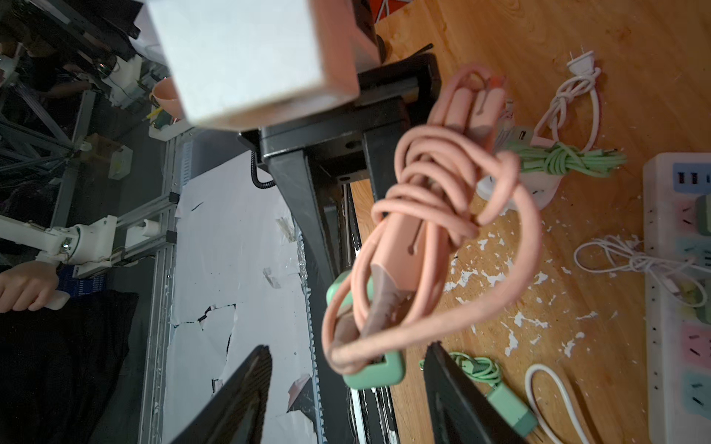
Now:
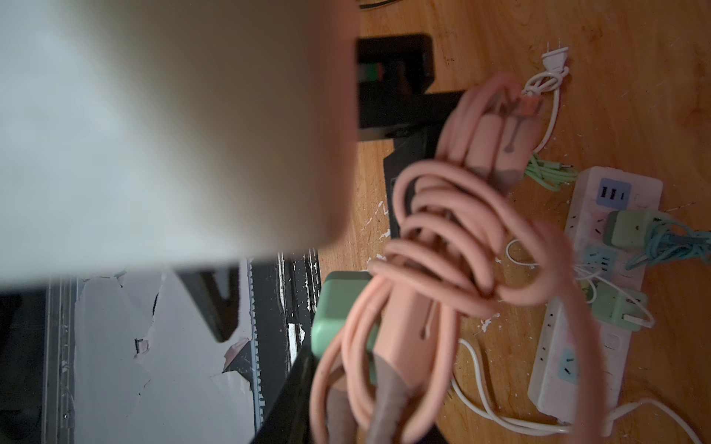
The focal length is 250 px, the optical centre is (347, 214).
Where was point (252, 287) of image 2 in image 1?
[311, 323]
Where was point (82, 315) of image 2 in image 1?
[172, 358]
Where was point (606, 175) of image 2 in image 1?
[679, 160]
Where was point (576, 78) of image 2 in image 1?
[612, 75]
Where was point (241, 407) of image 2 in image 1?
out of view
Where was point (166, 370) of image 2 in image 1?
hidden
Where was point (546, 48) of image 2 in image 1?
[569, 57]
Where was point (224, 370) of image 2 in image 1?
[289, 409]
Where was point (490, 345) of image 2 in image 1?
[580, 374]
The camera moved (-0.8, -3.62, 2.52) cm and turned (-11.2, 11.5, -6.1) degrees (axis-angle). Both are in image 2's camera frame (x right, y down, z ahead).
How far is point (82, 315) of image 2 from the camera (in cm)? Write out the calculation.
In image 1: (172, 358)
Lens distortion: small, but non-square pixels can throw off triangulation
Estimated depth ≈ 48.9 cm
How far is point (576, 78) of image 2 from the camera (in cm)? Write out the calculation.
In image 1: (612, 75)
Lens distortion: small, but non-square pixels can throw off triangulation
Estimated depth ≈ 37.1 cm
